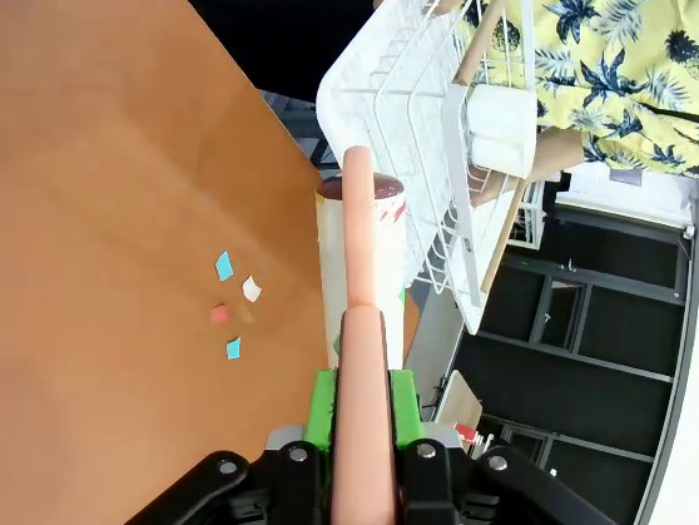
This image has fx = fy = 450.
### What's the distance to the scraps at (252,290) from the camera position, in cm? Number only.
53.8

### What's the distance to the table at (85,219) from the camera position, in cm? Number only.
33.0

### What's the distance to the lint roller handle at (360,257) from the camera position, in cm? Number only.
16.0

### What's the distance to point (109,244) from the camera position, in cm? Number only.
35.6

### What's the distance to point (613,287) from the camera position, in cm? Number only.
459.4

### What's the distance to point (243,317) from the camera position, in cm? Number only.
53.2

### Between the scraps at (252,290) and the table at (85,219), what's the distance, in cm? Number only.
24.1

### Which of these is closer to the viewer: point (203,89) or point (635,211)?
point (203,89)

